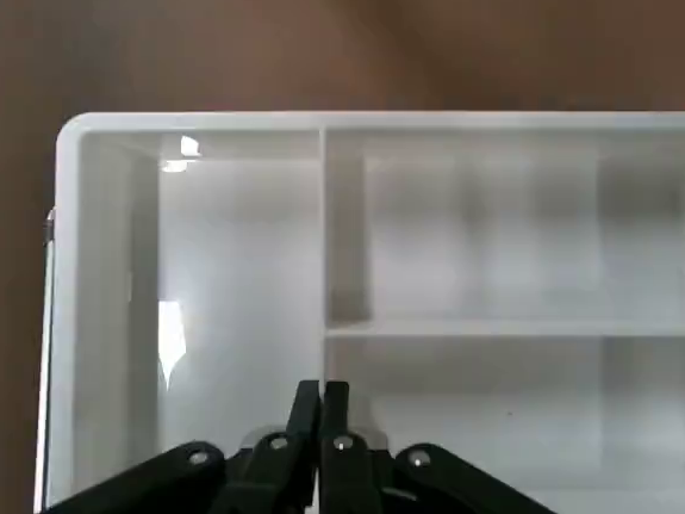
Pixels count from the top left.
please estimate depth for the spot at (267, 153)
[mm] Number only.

183

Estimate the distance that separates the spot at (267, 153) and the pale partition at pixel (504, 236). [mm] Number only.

102

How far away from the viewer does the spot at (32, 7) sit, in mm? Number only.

316

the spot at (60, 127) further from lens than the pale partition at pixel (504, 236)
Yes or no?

yes

